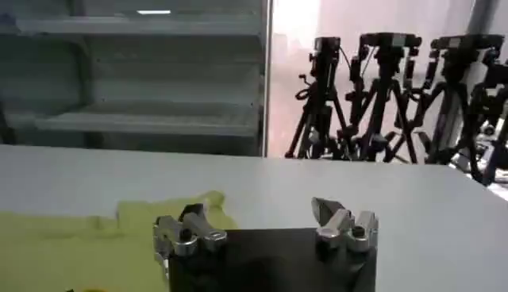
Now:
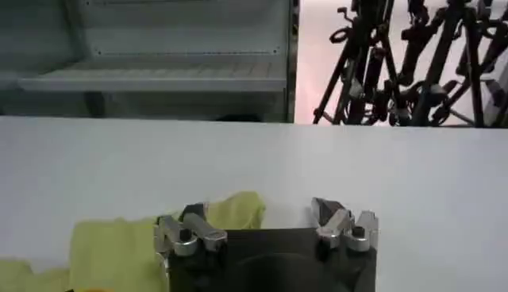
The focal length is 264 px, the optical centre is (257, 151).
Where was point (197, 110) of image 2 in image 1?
[184, 151]
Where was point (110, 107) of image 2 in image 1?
[108, 145]
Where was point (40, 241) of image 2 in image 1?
[94, 211]
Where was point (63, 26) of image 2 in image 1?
[76, 78]
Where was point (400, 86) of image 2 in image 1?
[350, 134]
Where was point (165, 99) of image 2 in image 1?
[156, 140]
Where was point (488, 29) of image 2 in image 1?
[414, 95]
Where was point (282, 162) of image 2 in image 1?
[238, 177]
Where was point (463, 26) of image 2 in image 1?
[391, 92]
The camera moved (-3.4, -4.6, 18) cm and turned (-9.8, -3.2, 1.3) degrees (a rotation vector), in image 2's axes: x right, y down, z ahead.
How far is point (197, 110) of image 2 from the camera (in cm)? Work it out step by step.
In image 1: (184, 151)
Lens distortion: small
With the camera's turn undone = (184, 151) rotated by (9.8, 3.2, -1.3) degrees = (198, 107)
Disparity in y = 107 - 110 = -3 px, too small to triangulate
Estimated depth ≈ 119.8 cm
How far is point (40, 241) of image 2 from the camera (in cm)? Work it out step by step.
In image 1: (94, 211)
Lens distortion: small
With the camera's turn undone = (94, 211) rotated by (9.8, 3.2, -1.3) degrees = (118, 167)
Disparity in x = 118 - 40 = 78 px
Pixels from centre = 118 - 257 = -139 px
Depth = (focal length × move right - pixels from centre × move ahead) / disparity = (264 × (-3.4) - (-139) × 18) / 78 = (-897.6 - (-2502)) / 78 = 1604.4 / 78 = 20.6 cm
